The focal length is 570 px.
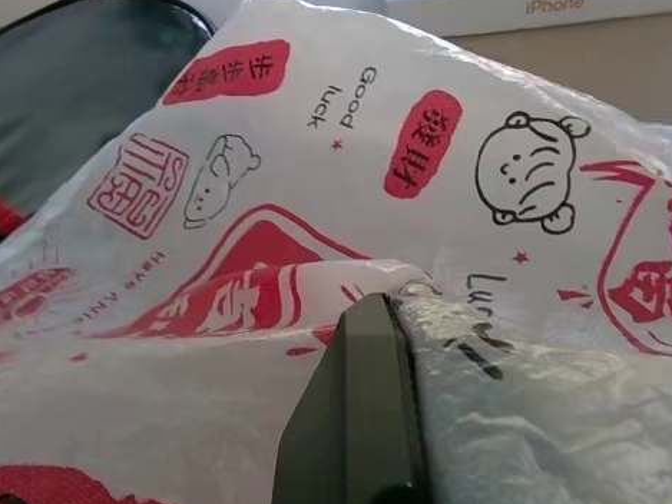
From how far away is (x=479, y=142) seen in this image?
0.441ft

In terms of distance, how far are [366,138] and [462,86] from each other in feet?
0.09

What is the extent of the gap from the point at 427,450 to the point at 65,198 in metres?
0.18

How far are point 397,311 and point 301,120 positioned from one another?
0.09 m

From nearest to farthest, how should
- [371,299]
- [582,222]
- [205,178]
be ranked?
[371,299] → [582,222] → [205,178]

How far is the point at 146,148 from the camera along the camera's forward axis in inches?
7.42

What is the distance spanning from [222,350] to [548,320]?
6.6cm

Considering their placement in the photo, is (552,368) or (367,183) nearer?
(552,368)

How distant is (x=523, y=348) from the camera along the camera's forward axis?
0.07 m

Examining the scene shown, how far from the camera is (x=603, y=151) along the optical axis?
0.402ft

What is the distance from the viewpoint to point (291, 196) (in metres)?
0.16

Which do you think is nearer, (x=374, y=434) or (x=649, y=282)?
(x=374, y=434)

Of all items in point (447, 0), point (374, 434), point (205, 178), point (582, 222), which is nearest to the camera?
point (374, 434)

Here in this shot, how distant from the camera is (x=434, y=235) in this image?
134mm

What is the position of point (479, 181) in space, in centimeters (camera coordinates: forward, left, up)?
(13.2, -3.3, 1.7)

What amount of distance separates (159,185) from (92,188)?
0.097ft

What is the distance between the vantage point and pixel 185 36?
1.070 ft

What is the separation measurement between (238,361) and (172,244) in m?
0.08

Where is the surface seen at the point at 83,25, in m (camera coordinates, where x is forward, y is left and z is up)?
(0.351, 0.154, 0.139)

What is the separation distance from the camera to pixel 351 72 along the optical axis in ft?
0.52

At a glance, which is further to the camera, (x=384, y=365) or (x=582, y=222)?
(x=582, y=222)

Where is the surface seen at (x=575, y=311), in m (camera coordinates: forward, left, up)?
(0.114, -0.048, -0.012)

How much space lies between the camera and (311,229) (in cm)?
14.9
